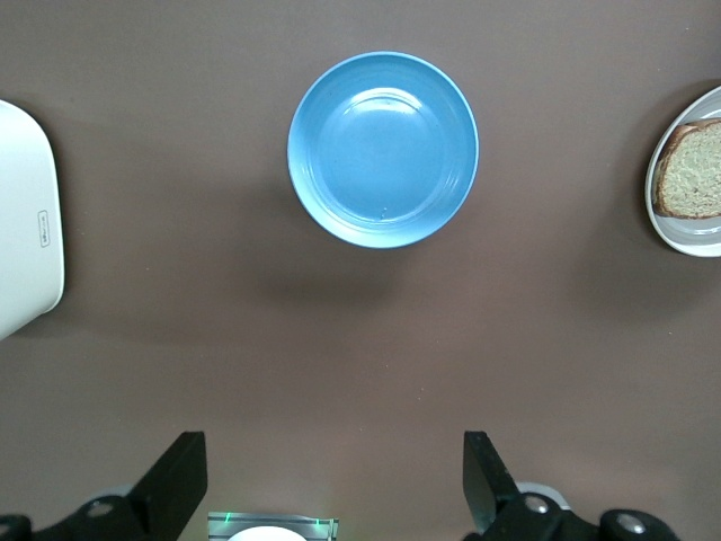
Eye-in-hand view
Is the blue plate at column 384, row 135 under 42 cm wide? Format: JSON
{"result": true}
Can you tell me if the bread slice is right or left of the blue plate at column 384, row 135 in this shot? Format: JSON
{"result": "right"}
